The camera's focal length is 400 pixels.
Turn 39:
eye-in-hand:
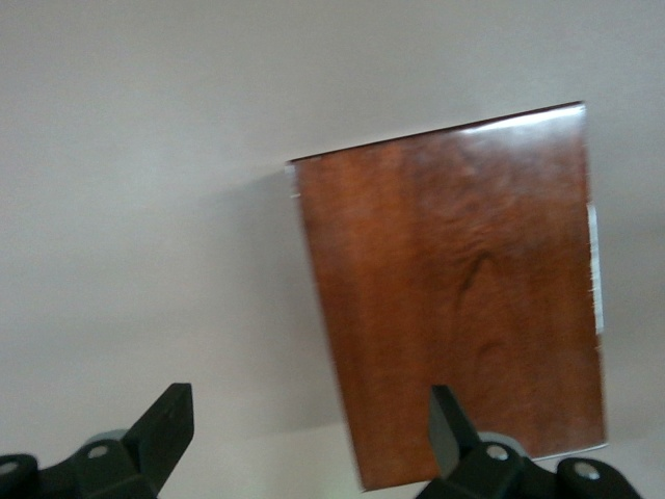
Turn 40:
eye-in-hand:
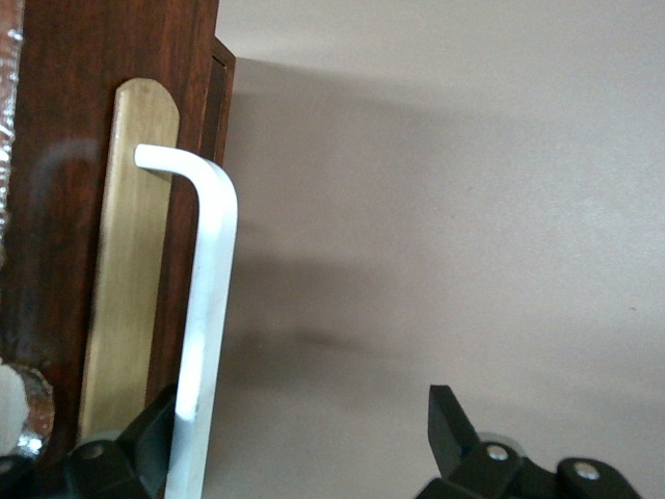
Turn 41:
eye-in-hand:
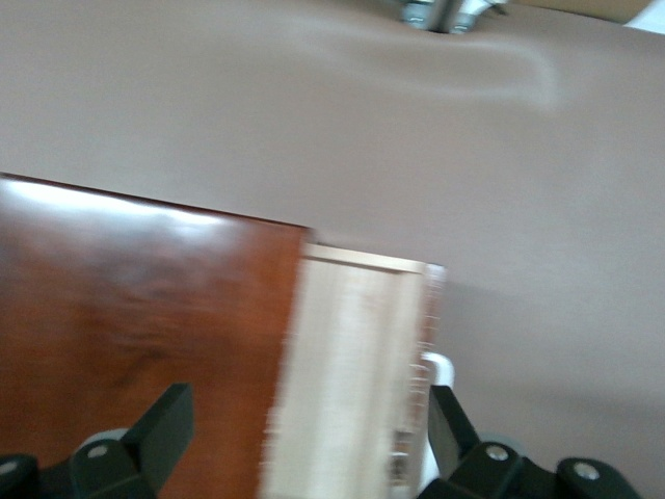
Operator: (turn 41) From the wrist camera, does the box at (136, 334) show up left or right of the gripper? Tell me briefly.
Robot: Left, no doubt.
